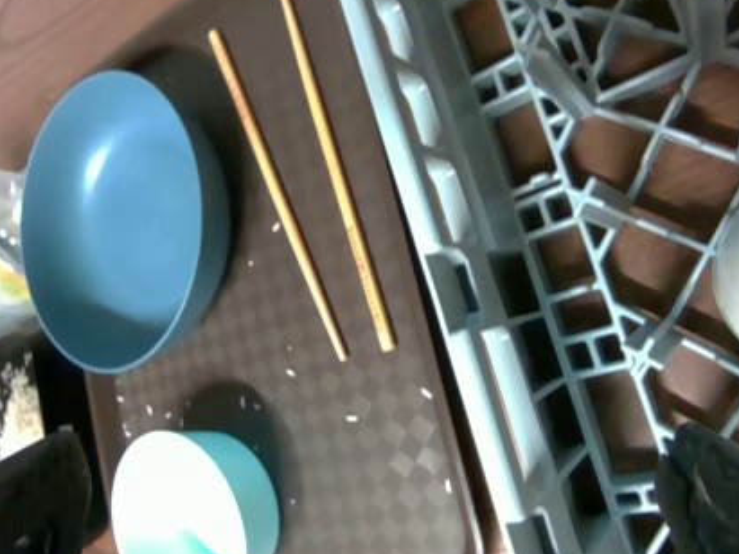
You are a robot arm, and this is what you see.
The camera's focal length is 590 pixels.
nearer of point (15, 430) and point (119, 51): point (119, 51)
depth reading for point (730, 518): 0.08 m
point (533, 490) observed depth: 0.20 m
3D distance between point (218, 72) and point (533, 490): 0.33 m
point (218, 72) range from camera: 0.39 m
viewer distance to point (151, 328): 0.42 m
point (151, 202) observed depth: 0.43 m
